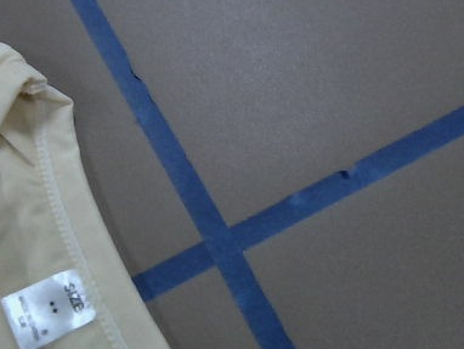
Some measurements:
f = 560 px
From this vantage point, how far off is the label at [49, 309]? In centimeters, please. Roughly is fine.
About 19 cm
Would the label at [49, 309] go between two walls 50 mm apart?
Yes
